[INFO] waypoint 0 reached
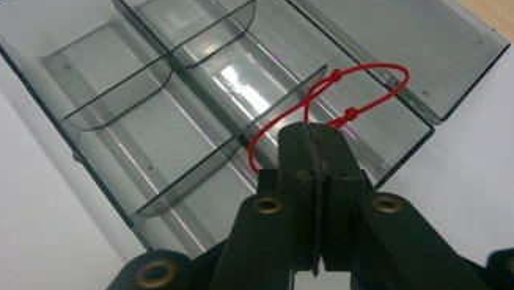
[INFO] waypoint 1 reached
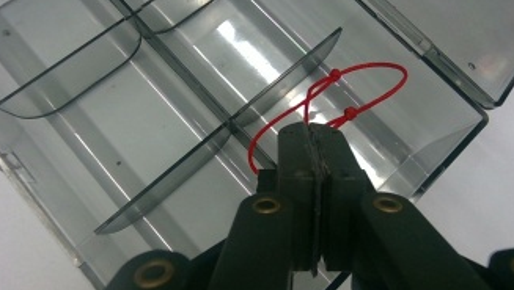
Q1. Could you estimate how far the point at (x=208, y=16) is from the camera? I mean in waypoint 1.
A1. 6.3 inches.

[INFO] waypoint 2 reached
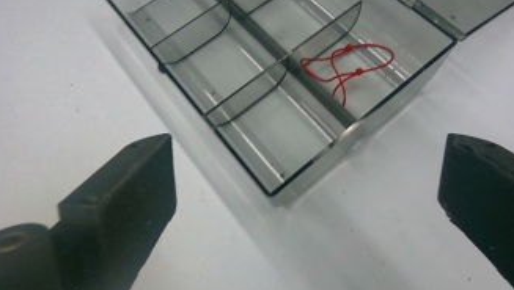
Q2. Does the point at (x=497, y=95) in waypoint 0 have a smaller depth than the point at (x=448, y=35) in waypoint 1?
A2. Nope.

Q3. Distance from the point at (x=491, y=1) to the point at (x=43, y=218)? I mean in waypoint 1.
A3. 9.2 inches.

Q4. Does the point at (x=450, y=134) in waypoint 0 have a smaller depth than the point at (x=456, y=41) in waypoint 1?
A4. Nope.

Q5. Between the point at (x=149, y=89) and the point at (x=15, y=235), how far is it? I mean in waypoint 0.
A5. 3.7 inches.

